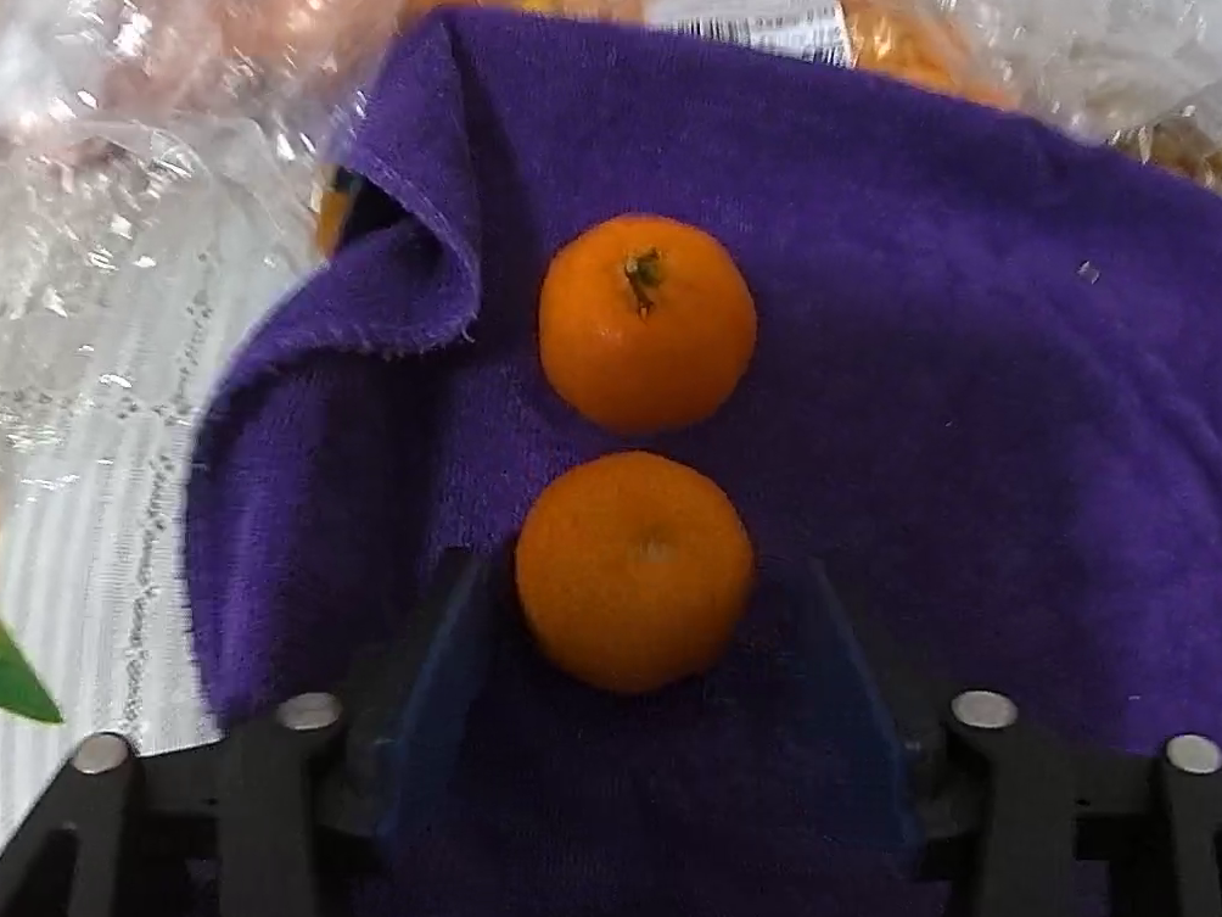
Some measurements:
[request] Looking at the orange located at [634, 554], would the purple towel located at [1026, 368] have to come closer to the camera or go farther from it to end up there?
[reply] closer
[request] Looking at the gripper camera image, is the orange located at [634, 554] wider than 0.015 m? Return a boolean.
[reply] True
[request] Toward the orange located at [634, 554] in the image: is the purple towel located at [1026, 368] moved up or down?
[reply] down
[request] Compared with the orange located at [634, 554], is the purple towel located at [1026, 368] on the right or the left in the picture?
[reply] right
